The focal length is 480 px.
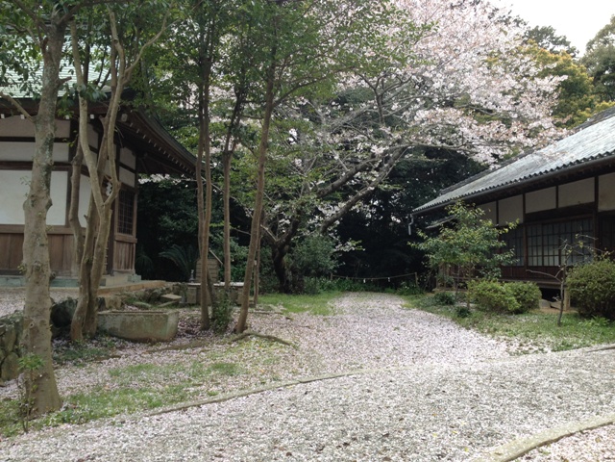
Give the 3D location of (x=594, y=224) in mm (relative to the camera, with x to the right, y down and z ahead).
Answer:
(5896, -128, 9875)

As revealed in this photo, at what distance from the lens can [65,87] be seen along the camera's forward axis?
4.96 meters

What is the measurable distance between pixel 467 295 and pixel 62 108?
8.43 metres

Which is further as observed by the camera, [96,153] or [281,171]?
[281,171]

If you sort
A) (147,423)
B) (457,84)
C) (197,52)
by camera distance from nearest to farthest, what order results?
(147,423)
(197,52)
(457,84)

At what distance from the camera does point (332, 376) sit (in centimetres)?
500

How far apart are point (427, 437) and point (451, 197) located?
12.2 meters

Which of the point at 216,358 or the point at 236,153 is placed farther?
the point at 236,153

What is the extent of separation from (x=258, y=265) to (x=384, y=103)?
21.8 feet

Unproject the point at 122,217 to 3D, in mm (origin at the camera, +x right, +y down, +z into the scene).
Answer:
(-4154, -313, 10789)

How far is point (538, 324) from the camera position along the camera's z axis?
8.12m

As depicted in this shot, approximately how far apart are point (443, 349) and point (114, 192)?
4.87 meters

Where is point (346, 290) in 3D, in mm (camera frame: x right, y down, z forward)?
(1657, 2516, 20453)

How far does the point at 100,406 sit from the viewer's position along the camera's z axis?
414 cm

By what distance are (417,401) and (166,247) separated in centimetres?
1521

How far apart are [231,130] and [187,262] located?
8449 mm

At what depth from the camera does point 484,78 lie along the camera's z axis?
13.7 m

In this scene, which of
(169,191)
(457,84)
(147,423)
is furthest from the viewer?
(169,191)

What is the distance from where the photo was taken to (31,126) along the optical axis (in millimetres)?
8516

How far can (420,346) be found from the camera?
7.14 m

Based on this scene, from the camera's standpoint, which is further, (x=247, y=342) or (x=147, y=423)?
(x=247, y=342)

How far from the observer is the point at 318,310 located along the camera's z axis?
11414 millimetres

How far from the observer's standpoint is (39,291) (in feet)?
12.8
